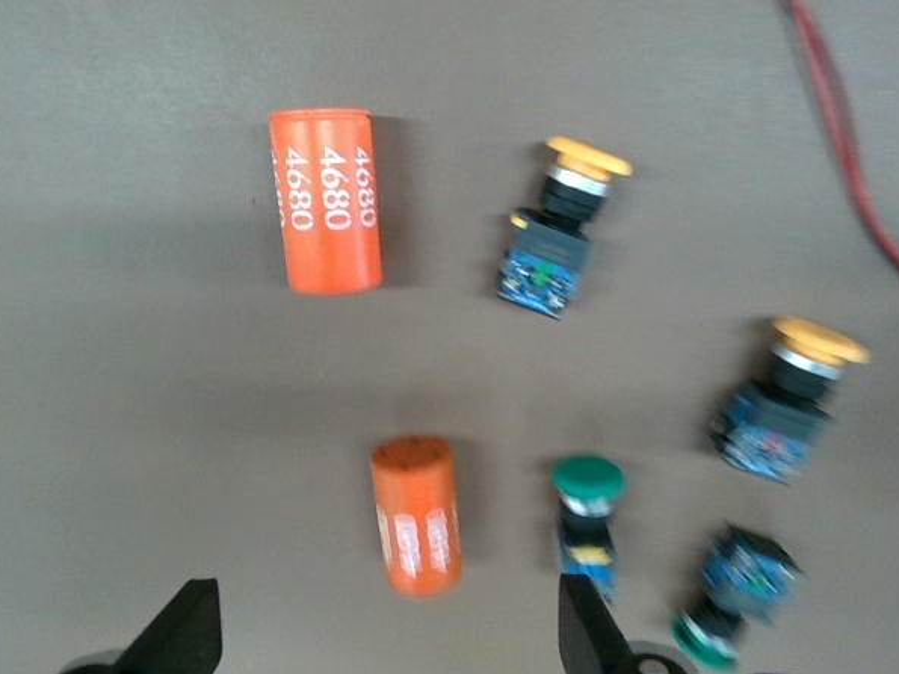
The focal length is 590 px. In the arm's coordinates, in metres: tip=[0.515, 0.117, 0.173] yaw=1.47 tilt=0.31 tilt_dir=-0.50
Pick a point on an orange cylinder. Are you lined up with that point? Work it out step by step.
Orange cylinder: pixel (322, 150)
Spot straight below the gripper: (448, 365)
Error right in the image ≈ -0.052 m
Error up in the image ≈ 0.114 m
Image right, in the arm's axes = (cos(yaw), sin(yaw)) = (cos(1.47), sin(1.47)) = (0.101, 0.995)
Image up, in the arm's axes = (-sin(yaw), cos(yaw)) = (-0.995, 0.101)
Move = error right * image right + error up * image up = -0.052 * (0.101, 0.995) + 0.114 * (-0.995, 0.101) = (-0.119, -0.040) m
Target = tip + move = (0.515, 0.117) + (-0.119, -0.040) = (0.396, 0.077) m
Distance to move = sqrt((-0.119)^2 + (-0.040)^2) = 0.126 m
Lined up (within 0.02 m)? 0.126 >= 0.02, so no
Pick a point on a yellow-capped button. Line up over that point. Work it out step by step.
Yellow-capped button: pixel (583, 159)
Spot straight below the gripper: (448, 365)
Error right in the image ≈ 0.062 m
Error up in the image ≈ 0.109 m
Image right, in the arm's axes = (cos(yaw), sin(yaw)) = (cos(1.47), sin(1.47)) = (0.101, 0.995)
Image up, in the arm's axes = (-sin(yaw), cos(yaw)) = (-0.995, 0.101)
Move = error right * image right + error up * image up = 0.062 * (0.101, 0.995) + 0.109 * (-0.995, 0.101) = (-0.102, 0.073) m
Target = tip + move = (0.515, 0.117) + (-0.102, 0.073) = (0.413, 0.190) m
Distance to move = sqrt((-0.102)^2 + 0.073^2) = 0.125 m
Lined up before the move (within 0.02 m)? 0.125 >= 0.02, so no
